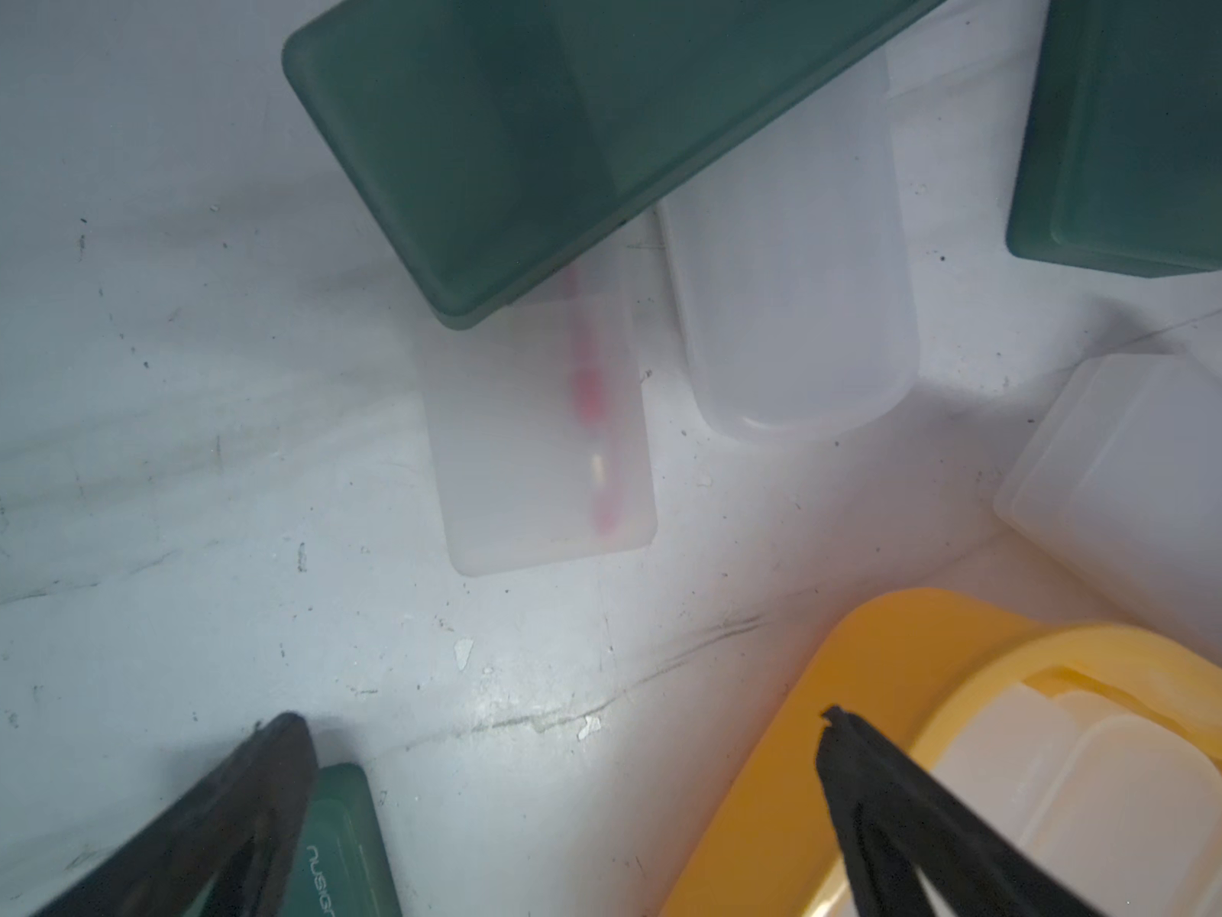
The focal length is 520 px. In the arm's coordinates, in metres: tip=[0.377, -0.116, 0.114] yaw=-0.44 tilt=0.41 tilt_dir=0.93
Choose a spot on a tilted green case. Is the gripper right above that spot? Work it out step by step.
Tilted green case: pixel (567, 144)
Spot straight below the gripper: (555, 581)
Offset right in the picture ≈ 0.001 m
Offset up in the picture ≈ 0.119 m
Picture right, in the arm's axes = (cos(yaw), sin(yaw)) = (cos(-0.44), sin(-0.44)) = (0.905, -0.426)
Picture up, in the arm's axes = (-sin(yaw), cos(yaw)) = (0.426, 0.905)
Move = offset right × picture right + offset up × picture up = 0.001 × (0.905, -0.426) + 0.119 × (0.426, 0.905) = (0.052, 0.107) m
Target = tip + move = (0.377, -0.116) + (0.052, 0.107) = (0.429, -0.009) m
Distance to move = √(0.052² + 0.107²) = 0.119 m
Lined up (within 0.02 m)? 0.119 ≥ 0.02, so no
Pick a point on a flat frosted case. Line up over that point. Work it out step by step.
Flat frosted case: pixel (541, 445)
Spot straight below the gripper: (555, 581)
Offset right in the picture ≈ -0.005 m
Offset up in the picture ≈ 0.046 m
Picture right, in the arm's axes = (cos(yaw), sin(yaw)) = (cos(-0.44), sin(-0.44)) = (0.905, -0.426)
Picture up, in the arm's axes = (-sin(yaw), cos(yaw)) = (0.426, 0.905)
Move = offset right × picture right + offset up × picture up = -0.005 × (0.905, -0.426) + 0.046 × (0.426, 0.905) = (0.015, 0.044) m
Target = tip + move = (0.377, -0.116) + (0.015, 0.044) = (0.392, -0.072) m
Distance to move = √(0.015² + 0.044²) = 0.046 m
Lined up before moving (within 0.02 m)? 0.046 ≥ 0.02, so no
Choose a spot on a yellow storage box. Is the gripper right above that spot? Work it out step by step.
Yellow storage box: pixel (884, 636)
Spot straight below the gripper: (555, 581)
Offset right in the picture ≈ 0.100 m
Offset up in the picture ≈ -0.009 m
Picture right, in the arm's axes = (cos(yaw), sin(yaw)) = (cos(-0.44), sin(-0.44)) = (0.905, -0.426)
Picture up, in the arm's axes = (-sin(yaw), cos(yaw)) = (0.426, 0.905)
Move = offset right × picture right + offset up × picture up = 0.100 × (0.905, -0.426) + (-0.009) × (0.426, 0.905) = (0.087, -0.051) m
Target = tip + move = (0.377, -0.116) + (0.087, -0.051) = (0.464, -0.167) m
Distance to move = √(0.087² + (-0.051)²) = 0.101 m
Lined up (within 0.02 m)? 0.101 ≥ 0.02, so no
